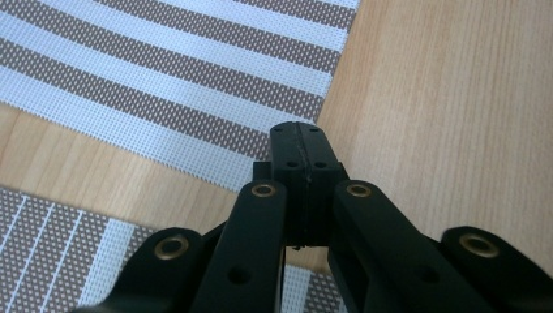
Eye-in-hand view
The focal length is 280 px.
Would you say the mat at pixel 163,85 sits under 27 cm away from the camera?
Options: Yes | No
Yes
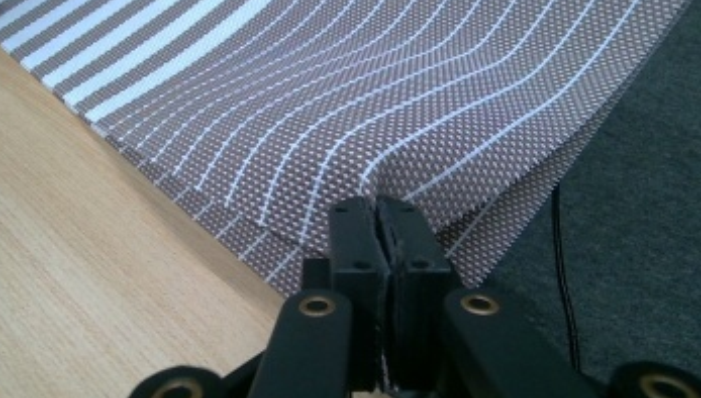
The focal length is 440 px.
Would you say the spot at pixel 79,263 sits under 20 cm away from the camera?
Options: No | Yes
Yes
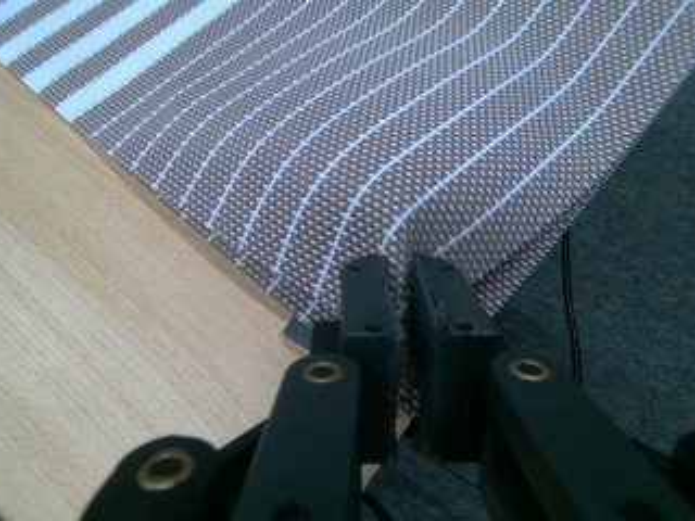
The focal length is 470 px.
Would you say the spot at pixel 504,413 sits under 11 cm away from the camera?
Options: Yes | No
Yes
